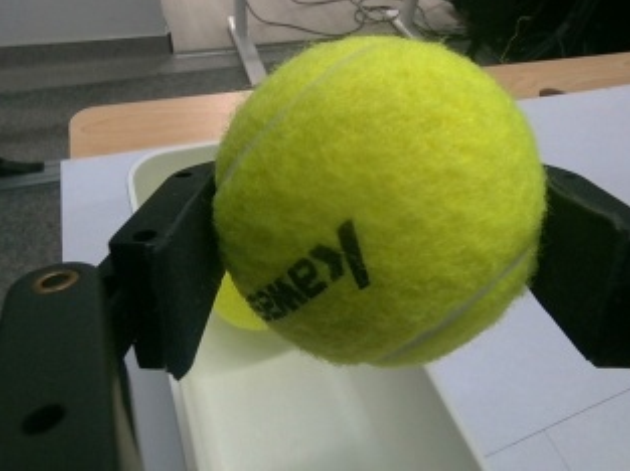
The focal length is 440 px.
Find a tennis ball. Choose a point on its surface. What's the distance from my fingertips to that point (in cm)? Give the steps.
Where the fingertips would meet: pixel (361, 210), depth ~ 10.8 cm
Tennis ball: pixel (379, 202), depth ~ 7.5 cm
Ahead = object depth - fingertip depth = 7.5 - 10.8 = -3.3 cm
Right of the fingertips ~ 0.2 cm
Down from the fingertips ~ 0.0 cm
Distance = sqrt(ahead**2 + right**2 + down**2) = sqrt((-3.3)**2 + 0.2**2 + 0.0**2) = 3.3 cm
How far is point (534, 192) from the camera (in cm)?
8.4
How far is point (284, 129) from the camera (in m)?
0.078
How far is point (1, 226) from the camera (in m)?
1.089
